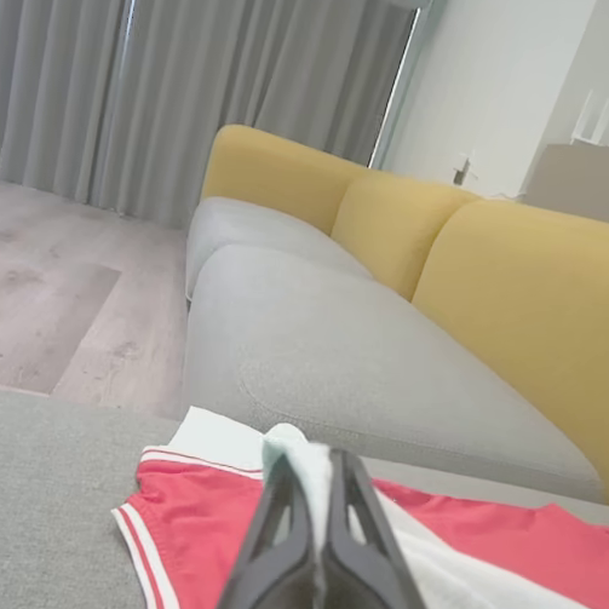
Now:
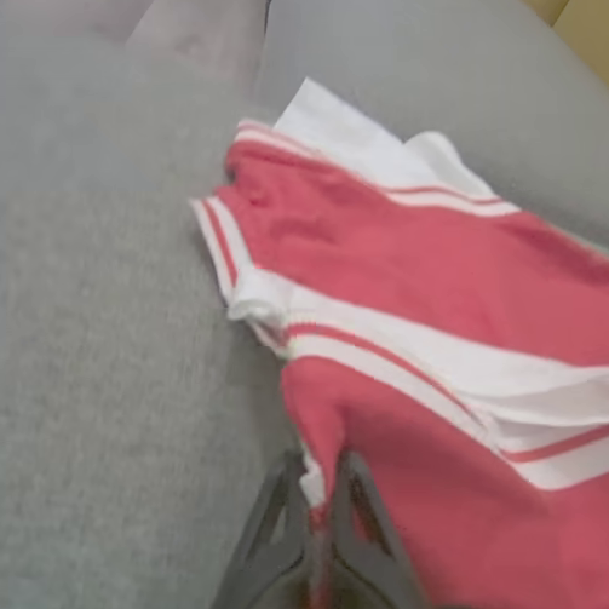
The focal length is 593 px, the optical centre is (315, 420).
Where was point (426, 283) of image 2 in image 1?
hidden
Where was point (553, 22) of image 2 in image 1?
[411, 298]
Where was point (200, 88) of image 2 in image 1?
[120, 425]
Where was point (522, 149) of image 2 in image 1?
[377, 408]
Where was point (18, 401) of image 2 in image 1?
out of view
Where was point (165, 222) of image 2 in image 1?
[95, 524]
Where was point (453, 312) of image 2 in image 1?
hidden
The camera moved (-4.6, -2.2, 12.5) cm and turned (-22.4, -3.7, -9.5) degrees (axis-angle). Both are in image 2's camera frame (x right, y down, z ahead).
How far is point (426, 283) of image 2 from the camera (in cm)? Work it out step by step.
In image 1: hidden, so can't triangulate
Estimated depth ~ 23.9 cm
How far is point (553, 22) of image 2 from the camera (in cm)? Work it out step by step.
In image 1: (411, 298)
Lens distortion: too large to triangulate
Estimated depth ~ 137.2 cm
